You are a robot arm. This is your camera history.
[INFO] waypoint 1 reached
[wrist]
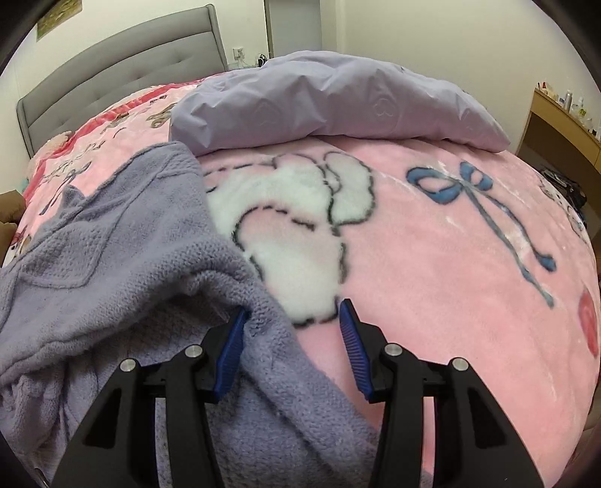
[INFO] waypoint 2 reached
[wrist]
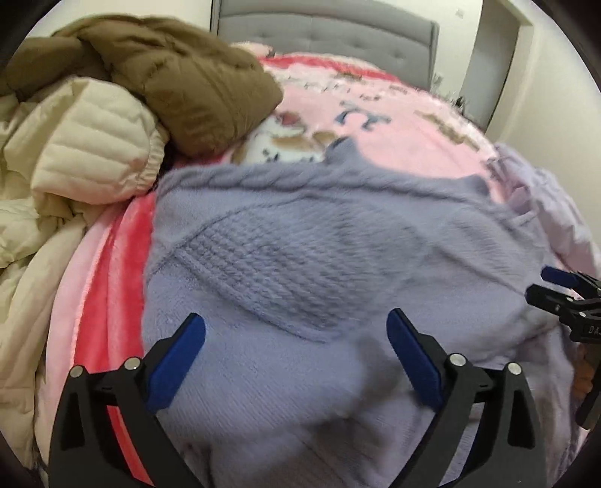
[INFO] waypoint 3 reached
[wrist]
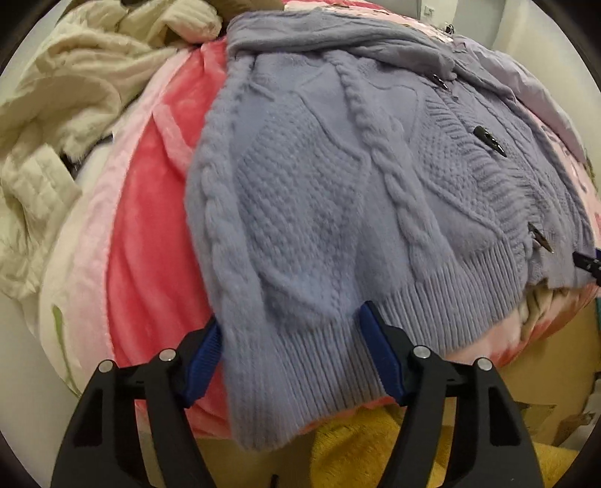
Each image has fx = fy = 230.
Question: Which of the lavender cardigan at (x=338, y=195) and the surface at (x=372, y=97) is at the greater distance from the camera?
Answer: The surface at (x=372, y=97), it's more distant.

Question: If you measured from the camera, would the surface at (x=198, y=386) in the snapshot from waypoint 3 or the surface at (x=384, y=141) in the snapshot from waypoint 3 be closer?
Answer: The nearer one is the surface at (x=198, y=386) in the snapshot from waypoint 3.

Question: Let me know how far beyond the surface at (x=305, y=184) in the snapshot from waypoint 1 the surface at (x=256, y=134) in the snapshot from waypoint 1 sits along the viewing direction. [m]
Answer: Around 0.033 metres deeper.

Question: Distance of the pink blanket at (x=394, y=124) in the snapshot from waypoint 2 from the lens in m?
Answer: Somewhere near 0.432 metres.

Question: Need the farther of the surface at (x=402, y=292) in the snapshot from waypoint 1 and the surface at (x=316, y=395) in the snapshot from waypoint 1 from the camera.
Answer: The surface at (x=402, y=292) in the snapshot from waypoint 1 is deeper.

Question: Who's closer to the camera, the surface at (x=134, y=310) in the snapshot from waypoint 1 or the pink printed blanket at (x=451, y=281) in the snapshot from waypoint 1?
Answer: I'd say the surface at (x=134, y=310) in the snapshot from waypoint 1.

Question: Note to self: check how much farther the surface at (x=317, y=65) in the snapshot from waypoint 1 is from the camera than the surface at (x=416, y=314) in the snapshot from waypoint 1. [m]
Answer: It's 0.107 metres farther away.

